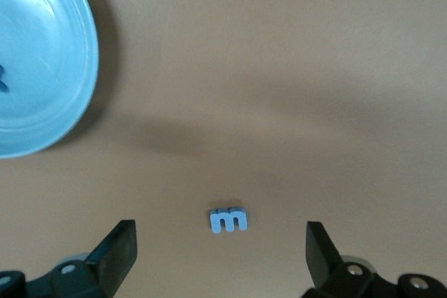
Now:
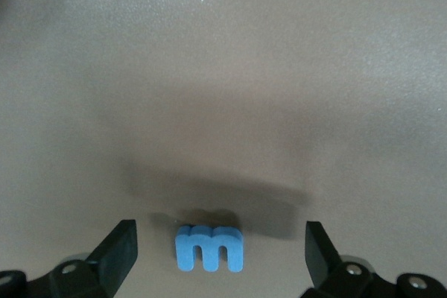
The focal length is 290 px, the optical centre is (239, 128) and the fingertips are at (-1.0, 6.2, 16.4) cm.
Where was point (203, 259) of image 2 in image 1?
[225, 226]
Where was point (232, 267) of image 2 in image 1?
[241, 228]
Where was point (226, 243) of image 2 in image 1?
[237, 216]
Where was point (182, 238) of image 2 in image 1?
[213, 216]
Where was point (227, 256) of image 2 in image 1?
[238, 222]
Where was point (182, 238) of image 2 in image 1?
[214, 215]
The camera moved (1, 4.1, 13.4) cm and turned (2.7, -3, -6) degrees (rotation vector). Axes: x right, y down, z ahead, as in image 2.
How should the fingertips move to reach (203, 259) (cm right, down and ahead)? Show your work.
Same point in image 1: (225, 226)
Lens distortion: small
Corrected for the turn = (225, 226) rotated by (-2.7, 3, 6) degrees = (229, 240)
Shift in x = 229 − 203 = 26 px
Pixels from centre = 229 − 239 = -10 px
Depth = (focal length × move right − pixels from centre × move ahead) ÷ shift = (290 × 1 − (-10) × 13.4) ÷ 26 = (290 − (-134)) ÷ 26 = 424 ÷ 26 = 16.3 cm
Right of the camera = (x − centre x) × depth ÷ focal length = (203 − 239) × 16.3 ÷ 290 = -2.0 cm
Down from the camera = (y − centre y) × depth ÷ focal length = (259 − 128) × 16.3 ÷ 290 = 7.4 cm
Offset = (right, down, depth) − fingertips = (-2.0, 7.4, 16.3) − (-1.0, 6.2, 16.4) = (-1.0, 1.2, -0.1) cm
Is that point where the fingertips would close? maybe
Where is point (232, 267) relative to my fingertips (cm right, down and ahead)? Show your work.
Same point in image 1: (241, 228)
Lens distortion: small
Corrected for the turn = (241, 228) rotated by (-2.7, 3, 6) degrees = (245, 244)
Shift in y = 244 − 267 = -23 px
Pixels from centre = 244 − 128 = 116 px
Depth = (focal length × move down − pixels from centre × move ahead) ÷ shift = (290 × 4.1 − 116 × 13.4) ÷ (-23) = (1189 − 1554.4) ÷ (-23) = -365.4 ÷ (-23) = 15.9 cm
Right of the camera = (x − centre x) × depth ÷ focal length = (232 − 239) × 15.9 ÷ 290 = -0.4 cm
Down from the camera = (y − centre y) × depth ÷ focal length = (267 − 128) × 15.9 ÷ 290 = 7.6 cm
Offset = (right, down, depth) − fingertips = (-0.4, 7.6, 15.9) − (-1.0, 6.2, 16.4) = (0.6, 1.4, -0.5) cm
Is that point where the fingertips would close? maybe
